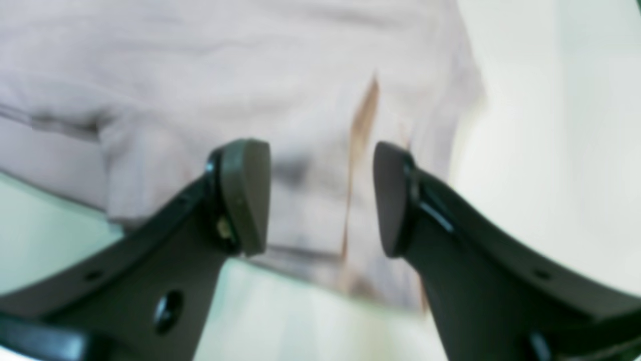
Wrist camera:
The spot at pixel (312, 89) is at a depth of 22.3 centimetres.
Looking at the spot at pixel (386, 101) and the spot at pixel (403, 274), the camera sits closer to the spot at pixel (403, 274).
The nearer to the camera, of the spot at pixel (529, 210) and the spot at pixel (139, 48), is the spot at pixel (529, 210).
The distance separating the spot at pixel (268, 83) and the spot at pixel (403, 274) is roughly 18.0 centimetres.
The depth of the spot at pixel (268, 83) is 22.7 centimetres.
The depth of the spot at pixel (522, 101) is 21.4 centimetres.
